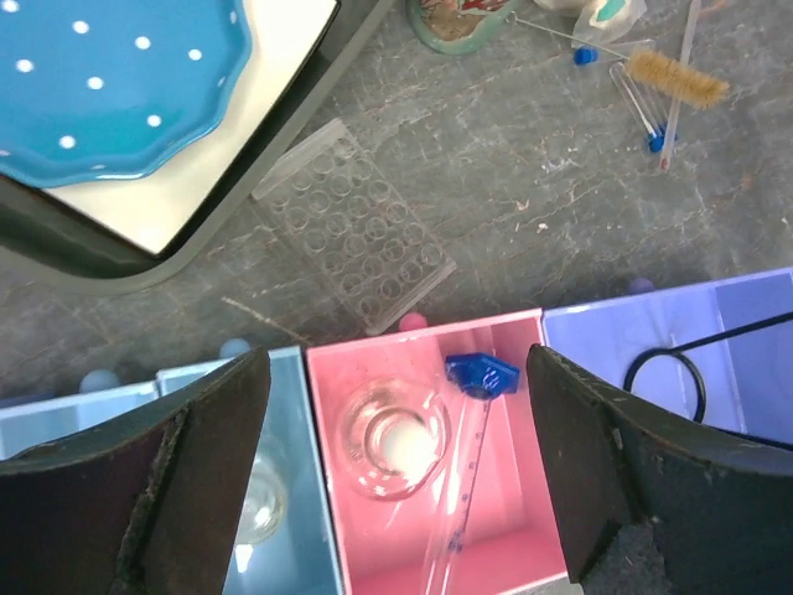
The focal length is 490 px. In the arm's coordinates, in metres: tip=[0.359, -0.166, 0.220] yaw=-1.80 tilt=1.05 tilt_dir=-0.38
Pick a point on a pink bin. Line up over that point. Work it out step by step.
Pink bin: at (508, 533)
Spot straight below the gripper: (332, 368)
Offset right in the image ≈ 0.134 m
Offset up in the image ≈ -0.124 m
Image right, in the arm's axes = (cos(yaw), sin(yaw)) = (cos(-1.80), sin(-1.80)) = (-0.227, -0.974)
Image up, in the arm's axes = (-sin(yaw), cos(yaw)) = (0.974, -0.227)
Move = offset right × image right + offset up × image up = 0.134 × (-0.227, -0.974) + (-0.124) × (0.974, -0.227) = (-0.151, -0.102) m
Goal = tip + move = (0.359, -0.166) + (-0.151, -0.102) = (0.208, -0.268) m
Distance to move = √((-0.151)² + (-0.102)²) = 0.182 m
Lined up before moving (within 0.02 m)? 0.182 ≥ 0.02, so no
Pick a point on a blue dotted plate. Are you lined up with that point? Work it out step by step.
Blue dotted plate: at (112, 74)
Spot straight below the gripper: (332, 368)
Offset right in the image ≈ -0.137 m
Offset up in the image ≈ 0.170 m
Image right, in the arm's axes = (cos(yaw), sin(yaw)) = (cos(-1.80), sin(-1.80)) = (-0.227, -0.974)
Image up, in the arm's axes = (-sin(yaw), cos(yaw)) = (0.974, -0.227)
Move = offset right × image right + offset up × image up = -0.137 × (-0.227, -0.974) + 0.170 × (0.974, -0.227) = (0.197, 0.095) m
Goal = tip + move = (0.359, -0.166) + (0.197, 0.095) = (0.556, -0.071) m
Distance to move = √(0.197² + 0.095²) = 0.219 m
Lined up (within 0.02 m)? 0.219 ≥ 0.02, so no
